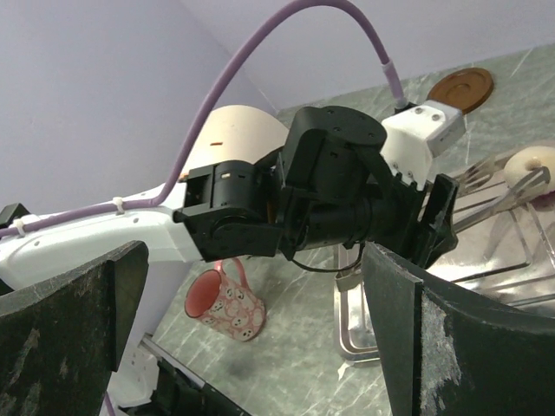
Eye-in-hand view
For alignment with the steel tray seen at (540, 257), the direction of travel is right.
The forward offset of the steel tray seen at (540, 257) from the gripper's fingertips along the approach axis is 0.153 metres.
